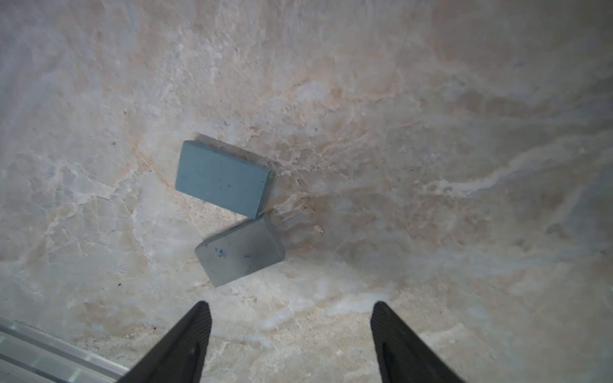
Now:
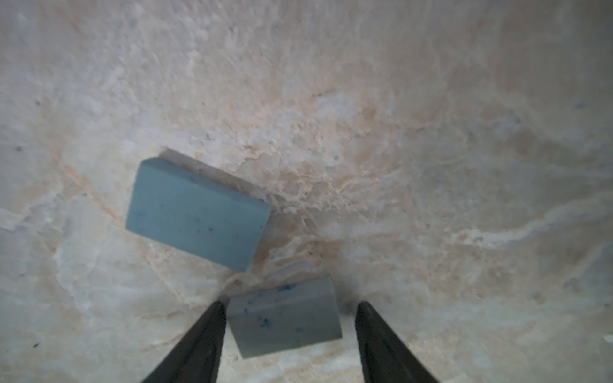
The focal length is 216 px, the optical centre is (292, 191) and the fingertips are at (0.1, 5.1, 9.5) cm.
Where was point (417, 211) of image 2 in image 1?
[387, 167]
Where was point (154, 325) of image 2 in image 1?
[195, 270]
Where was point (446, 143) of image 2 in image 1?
[402, 108]
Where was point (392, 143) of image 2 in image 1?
[358, 114]
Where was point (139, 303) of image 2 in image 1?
[184, 251]
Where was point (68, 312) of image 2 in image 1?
[140, 259]
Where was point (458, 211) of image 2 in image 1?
[424, 164]
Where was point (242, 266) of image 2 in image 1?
[252, 214]
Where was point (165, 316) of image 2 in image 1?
[202, 262]
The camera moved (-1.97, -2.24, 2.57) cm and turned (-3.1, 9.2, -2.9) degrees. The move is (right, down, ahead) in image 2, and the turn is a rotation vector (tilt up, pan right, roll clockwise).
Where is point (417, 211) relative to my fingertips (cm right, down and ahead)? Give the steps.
Same point in image 1: (387, 167)
Lens distortion: small
Without the rotation = (387, 167) rotated by (3.1, -9.2, 2.9) degrees = (350, 160)
Shift in x = 350 - 417 = -67 px
Pixels from centre = 350 - 292 = 58 px
Depth = (focal length * move right - pixels from centre * move ahead) / shift = (216 * (-1.97) - 58 * 2.57) / (-67) = (-425.52 - 149.06) / (-67) = -574.58 / (-67) = 8.6 cm
Right of the camera = (x - centre x) * depth / focal length = (417 - 292) * 8.6 / 216 = 5.0 cm
Down from the camera = (y - centre y) * depth / focal length = (211 - 191) * 8.6 / 216 = 0.8 cm
From the fingertips = (right, down, depth) - fingertips = (5.0, 0.8, 8.6) - (0.1, 5.1, 9.5) = (4.9, -4.3, -0.9) cm
Between the fingers? no
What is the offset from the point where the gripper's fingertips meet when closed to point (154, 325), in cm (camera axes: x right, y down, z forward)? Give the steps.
Same point in image 1: (195, 270)
Lens distortion: small
Without the rotation = (195, 270) rotated by (3.1, -9.2, 2.9) degrees = (148, 257)
Shift in y = 257 - 325 = -68 px
Pixels from centre = 257 - 191 = 66 px
Depth = (focal length * move down - pixels from centre * move ahead) / shift = (216 * (-2.24) - 66 * 2.57) / (-68) = (-483.84 - 169.62) / (-68) = -653.46 / (-68) = 9.6 cm
Right of the camera: about -6.2 cm
Down from the camera: about 5.6 cm
From the fingertips = (right, down, depth) - fingertips = (-6.2, 5.6, 9.6) - (0.1, 5.1, 9.5) = (-6.3, 0.5, 0.1) cm
Between the fingers? no
